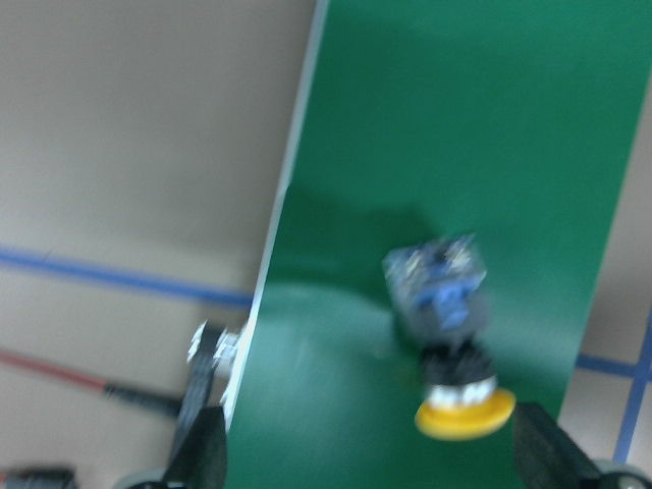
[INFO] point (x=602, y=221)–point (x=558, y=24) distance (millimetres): 86
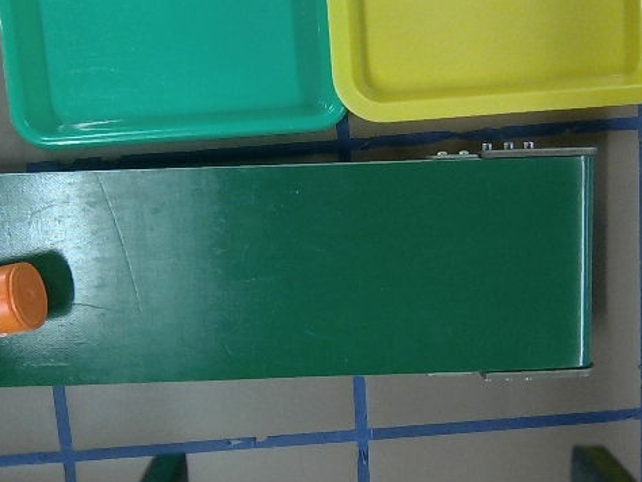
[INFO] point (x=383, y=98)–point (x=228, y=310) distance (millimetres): 196
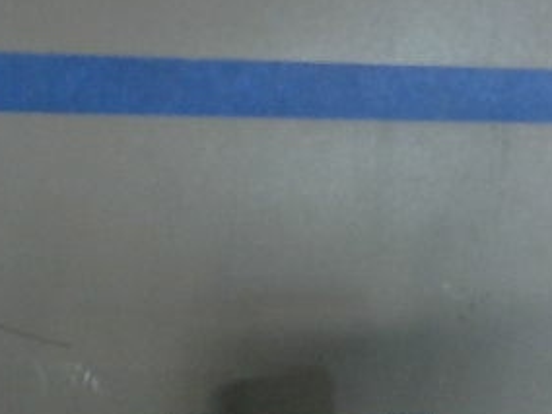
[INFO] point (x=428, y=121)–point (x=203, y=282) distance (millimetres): 51
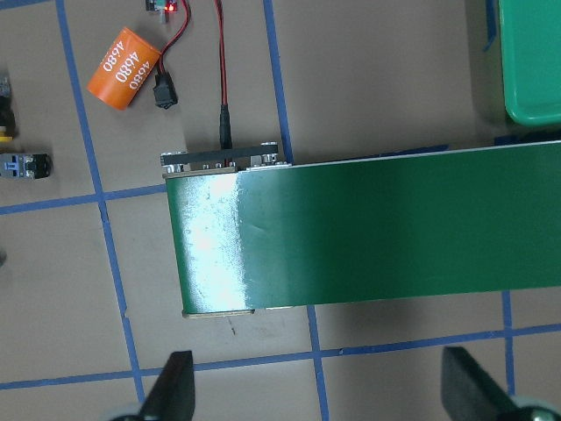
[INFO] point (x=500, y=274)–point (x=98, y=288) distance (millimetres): 478
